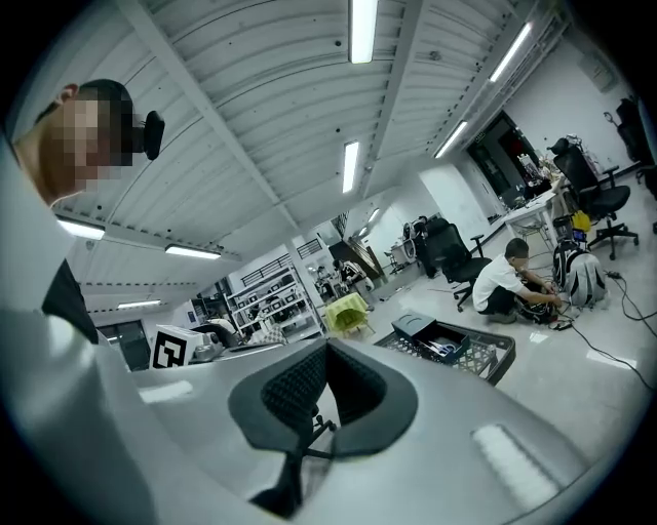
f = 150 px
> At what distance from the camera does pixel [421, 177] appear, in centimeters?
321.8 centimeters
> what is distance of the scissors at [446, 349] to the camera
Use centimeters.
46.7 centimeters
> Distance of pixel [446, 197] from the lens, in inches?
124.0 inches
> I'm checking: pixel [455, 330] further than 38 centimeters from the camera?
yes
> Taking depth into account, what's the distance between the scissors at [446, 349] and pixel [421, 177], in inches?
162.2 inches
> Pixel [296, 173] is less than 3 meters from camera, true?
yes
